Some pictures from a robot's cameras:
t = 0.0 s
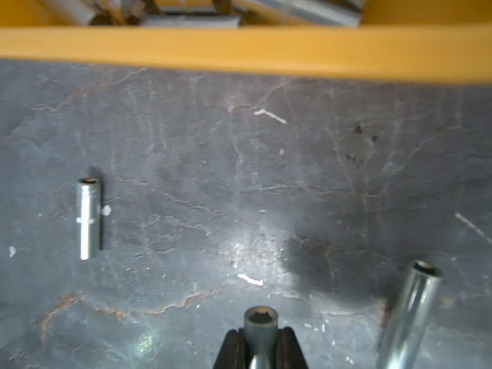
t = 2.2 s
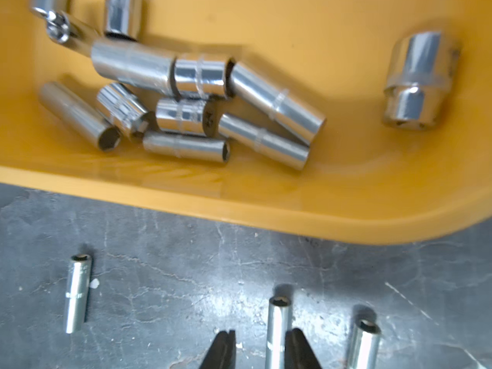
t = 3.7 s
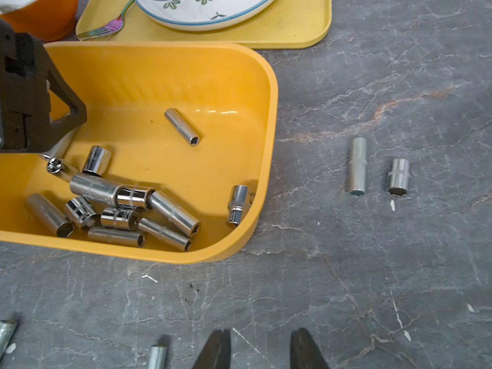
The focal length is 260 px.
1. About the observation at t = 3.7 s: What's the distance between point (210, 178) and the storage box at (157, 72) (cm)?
10.1
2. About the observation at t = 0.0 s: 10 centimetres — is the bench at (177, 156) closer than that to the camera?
no
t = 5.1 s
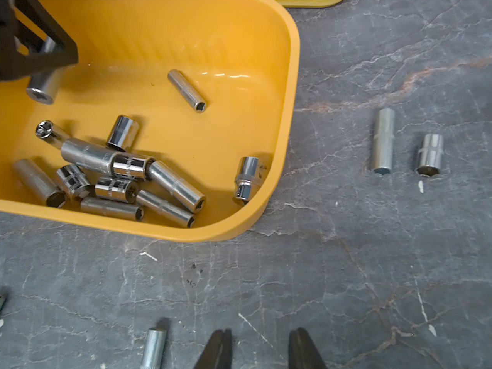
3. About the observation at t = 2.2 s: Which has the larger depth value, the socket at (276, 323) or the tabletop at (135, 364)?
tabletop
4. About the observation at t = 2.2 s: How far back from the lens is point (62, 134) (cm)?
16.2
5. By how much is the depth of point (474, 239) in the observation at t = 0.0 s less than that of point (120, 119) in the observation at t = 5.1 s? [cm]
13.8
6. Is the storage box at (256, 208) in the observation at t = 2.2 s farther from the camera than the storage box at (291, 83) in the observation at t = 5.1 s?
no
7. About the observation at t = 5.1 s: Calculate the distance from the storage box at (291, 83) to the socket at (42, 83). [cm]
16.7
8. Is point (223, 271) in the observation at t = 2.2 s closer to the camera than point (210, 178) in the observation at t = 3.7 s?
yes
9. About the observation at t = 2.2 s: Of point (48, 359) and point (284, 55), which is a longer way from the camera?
point (48, 359)
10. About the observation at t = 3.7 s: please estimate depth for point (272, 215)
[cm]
21.9
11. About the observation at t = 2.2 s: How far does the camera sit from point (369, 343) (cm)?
11.5
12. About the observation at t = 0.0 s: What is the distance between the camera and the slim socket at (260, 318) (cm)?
8.5
